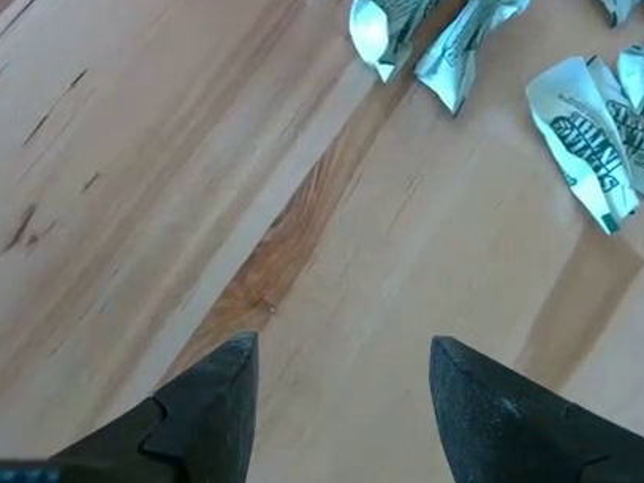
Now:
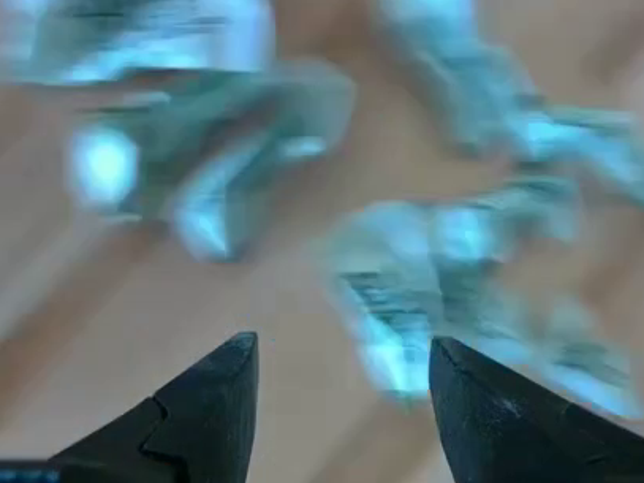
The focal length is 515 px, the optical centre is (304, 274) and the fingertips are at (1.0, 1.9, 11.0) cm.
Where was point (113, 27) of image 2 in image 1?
out of view
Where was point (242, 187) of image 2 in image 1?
[464, 45]
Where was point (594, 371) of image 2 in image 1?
out of view
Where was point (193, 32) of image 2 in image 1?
out of view
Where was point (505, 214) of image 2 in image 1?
out of view
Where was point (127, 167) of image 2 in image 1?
[386, 26]
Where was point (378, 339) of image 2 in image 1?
[578, 173]
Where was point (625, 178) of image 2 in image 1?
out of view
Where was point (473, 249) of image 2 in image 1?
[637, 91]
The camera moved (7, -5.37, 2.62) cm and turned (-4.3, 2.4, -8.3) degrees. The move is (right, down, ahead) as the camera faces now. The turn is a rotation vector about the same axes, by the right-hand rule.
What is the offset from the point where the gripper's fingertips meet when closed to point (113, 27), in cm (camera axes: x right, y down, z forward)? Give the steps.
Same point in image 1: out of view, so can't triangulate
Depth by eye: about 11.9 cm
Right of the camera = (x - centre x) * depth / focal length = (113 - 304) * 11.9 / 515 = -4.4 cm
Down from the camera = (y - centre y) * depth / focal length = (27 - 274) * 11.9 / 515 = -5.7 cm
Offset = (right, down, depth) - fingertips = (-4.4, -5.7, 11.9) - (1.0, 1.9, 11.0) = (-5.4, -7.6, 0.9) cm
Between the fingers? no
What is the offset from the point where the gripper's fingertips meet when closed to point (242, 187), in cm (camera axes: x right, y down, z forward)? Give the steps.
Same point in image 1: (464, 45)
Lens distortion: small
Corrected for the turn = (464, 45) rotated by (4.3, -2.4, 8.3) degrees = (481, 26)
Shift in x = 481 - 242 = 239 px
Pixels from centre = 481 - 304 = 177 px
Depth = (focal length * move right - pixels from centre * move ahead) / shift = (515 * 7 - 177 * 2.62) / 239 = (3605 - 463.74) / 239 = 3141.26 / 239 = 13.1 cm
Right of the camera = (x - centre x) * depth / focal length = (242 - 304) * 13.1 / 515 = -1.6 cm
Down from the camera = (y - centre y) * depth / focal length = (187 - 274) * 13.1 / 515 = -2.2 cm
Offset = (right, down, depth) - fingertips = (-1.6, -2.2, 13.1) - (1.0, 1.9, 11.0) = (-2.6, -4.1, 2.1) cm
Between the fingers? no
